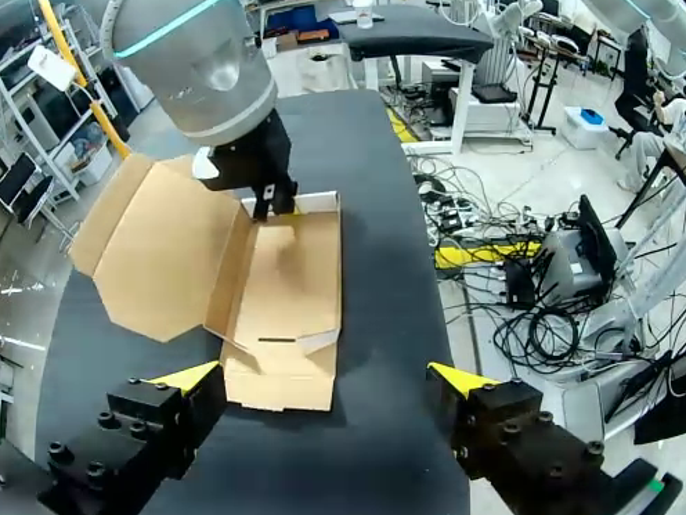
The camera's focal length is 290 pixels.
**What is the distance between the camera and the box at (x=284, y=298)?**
34.0 centimeters

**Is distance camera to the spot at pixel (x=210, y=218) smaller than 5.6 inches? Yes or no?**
no

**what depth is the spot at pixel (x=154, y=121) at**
267.1 centimeters

